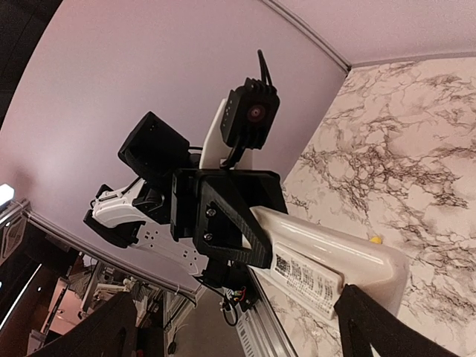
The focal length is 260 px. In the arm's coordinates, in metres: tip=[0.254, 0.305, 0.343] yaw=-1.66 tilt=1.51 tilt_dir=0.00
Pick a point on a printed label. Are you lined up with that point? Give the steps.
Printed label: at (306, 279)
Going straight down, the gripper lands at: (445, 344)
Error right in the image ~ 0.010 m (measured parallel to the ground, though from here the point appears left of the landing spot)
Error up in the image ~ 0.020 m
Image right, in the arm's axes = (cos(yaw), sin(yaw)) = (cos(-1.66), sin(-1.66)) = (-0.089, -0.996)
Image up, in the arm's axes = (-sin(yaw), cos(yaw)) = (0.996, -0.089)
Move = error right * image right + error up * image up = 0.010 * (-0.089, -0.996) + 0.020 * (0.996, -0.089) = (0.019, -0.012) m
New position = tip + move = (0.254, 0.305) + (0.019, -0.012) = (0.273, 0.293) m
Distance to move = sqrt(0.019**2 + (-0.012)**2) = 0.022 m
Lined up (within 0.02 m)? 0.022 >= 0.02, so no
